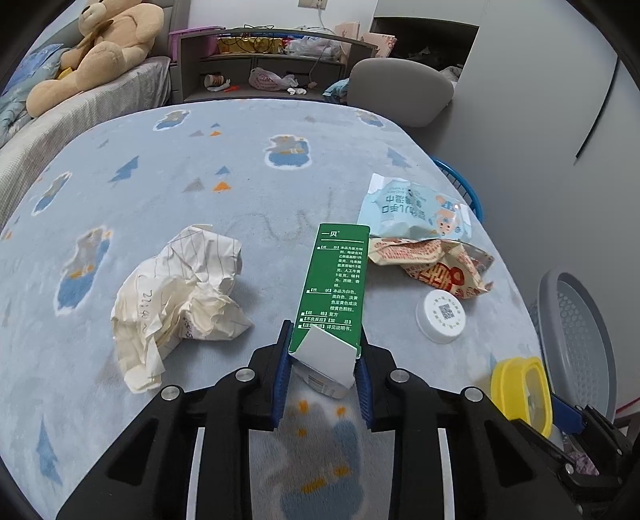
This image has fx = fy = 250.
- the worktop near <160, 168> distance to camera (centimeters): 20.7
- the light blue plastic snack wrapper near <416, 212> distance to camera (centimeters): 18.5
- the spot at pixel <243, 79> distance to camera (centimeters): 89.4
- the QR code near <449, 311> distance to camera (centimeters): 15.4
